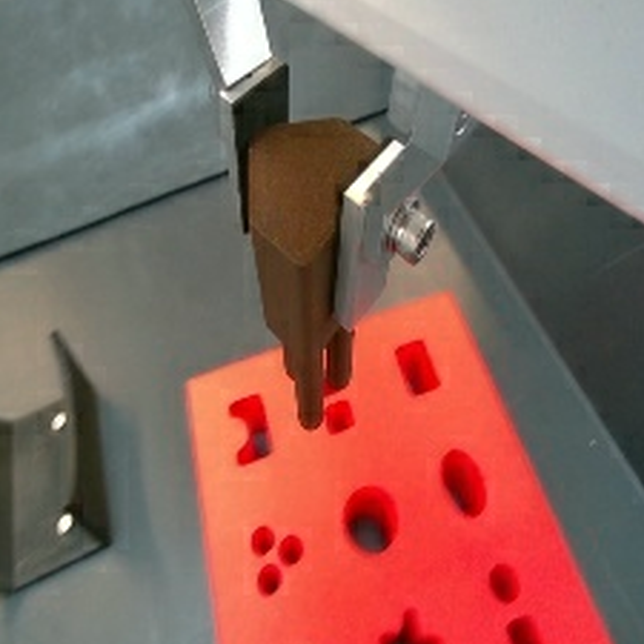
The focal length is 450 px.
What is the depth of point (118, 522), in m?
0.37
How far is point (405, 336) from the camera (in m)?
0.36
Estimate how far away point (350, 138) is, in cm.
12.8
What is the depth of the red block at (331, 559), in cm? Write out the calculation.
Physical span ≈ 22.8 cm
Opposite edges: (213, 600), (540, 489)
Span in pixels = √((540 - 213)² + (600 - 489)²) = 345 px
Depth = focal length × physical span / span in pixels = 450 × 22.8 / 345 = 29.7 cm
